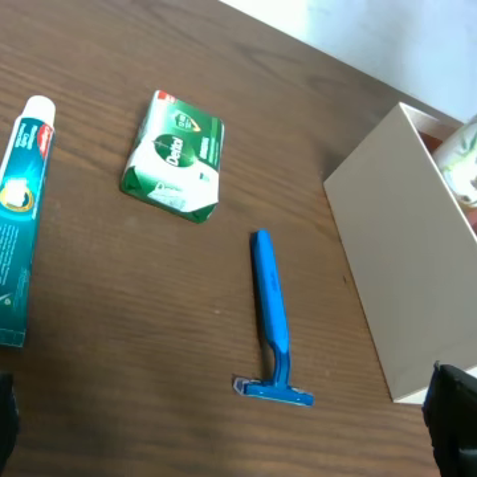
**Question:** So in this shot, is the razor near (272, 390) right or left of the green soap packet near (170, 179)?
**Answer:** right

**Question:** Going by the picture alone, is the green soap packet near (170, 179) up or down from the razor near (272, 390)? One word.
**Answer:** up

**Question:** If the gripper moves 8 inches straight forward, do its fingertips overshoot the position level with the razor near (272, 390)? True or false?
**Answer:** true

